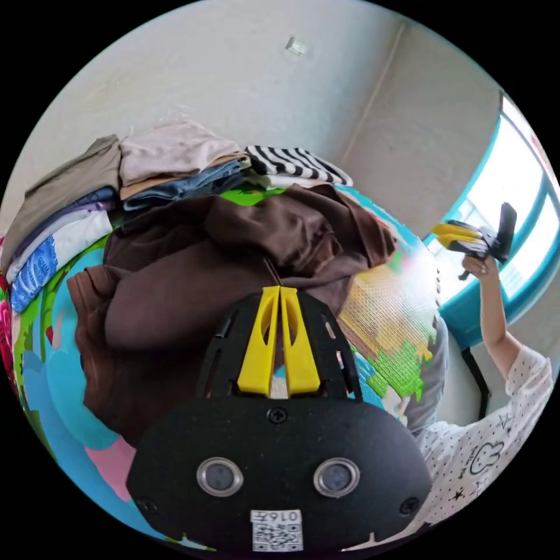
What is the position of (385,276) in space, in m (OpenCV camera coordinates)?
(0.299, -0.024, 0.420)

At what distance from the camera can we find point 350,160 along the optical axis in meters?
1.55

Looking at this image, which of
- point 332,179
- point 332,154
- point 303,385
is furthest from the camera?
point 332,154

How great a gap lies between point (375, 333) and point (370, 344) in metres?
0.03

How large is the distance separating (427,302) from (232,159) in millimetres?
789

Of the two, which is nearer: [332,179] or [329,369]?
[329,369]

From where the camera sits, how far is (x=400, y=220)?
5.065 ft

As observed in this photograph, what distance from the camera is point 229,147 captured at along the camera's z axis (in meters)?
0.39

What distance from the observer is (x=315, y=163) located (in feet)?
2.40

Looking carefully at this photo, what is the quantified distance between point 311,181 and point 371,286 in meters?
0.53

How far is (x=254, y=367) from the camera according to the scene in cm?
6.7

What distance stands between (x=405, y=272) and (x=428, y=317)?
168 mm

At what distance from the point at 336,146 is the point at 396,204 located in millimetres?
929

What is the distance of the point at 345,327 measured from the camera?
0.969ft

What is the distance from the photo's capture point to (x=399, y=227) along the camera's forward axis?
69.8cm

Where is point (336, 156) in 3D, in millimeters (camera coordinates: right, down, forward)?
(610, -1438, 1443)

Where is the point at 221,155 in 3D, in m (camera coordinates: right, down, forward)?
(-0.180, -0.385, 0.379)

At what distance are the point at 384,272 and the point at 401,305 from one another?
0.359ft

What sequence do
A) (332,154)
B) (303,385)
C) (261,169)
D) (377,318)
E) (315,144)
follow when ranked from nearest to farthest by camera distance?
(303,385), (377,318), (261,169), (315,144), (332,154)

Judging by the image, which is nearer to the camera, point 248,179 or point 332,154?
point 248,179

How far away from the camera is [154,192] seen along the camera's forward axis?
30.1 centimetres

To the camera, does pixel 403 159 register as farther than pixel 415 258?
Yes

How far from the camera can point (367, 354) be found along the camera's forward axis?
0.27 metres
